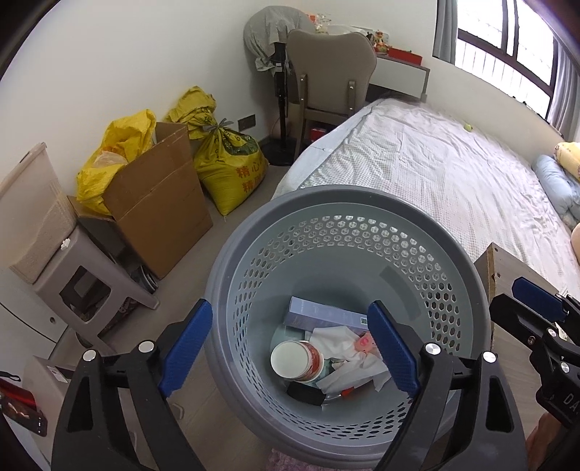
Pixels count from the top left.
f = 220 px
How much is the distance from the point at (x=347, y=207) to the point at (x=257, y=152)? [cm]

96.9 cm.

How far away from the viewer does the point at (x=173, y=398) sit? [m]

0.593 m.

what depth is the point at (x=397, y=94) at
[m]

1.043 m.

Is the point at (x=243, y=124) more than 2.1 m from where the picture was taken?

No.

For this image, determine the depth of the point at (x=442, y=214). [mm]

388 mm.

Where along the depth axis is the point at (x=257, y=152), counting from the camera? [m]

1.084 m.

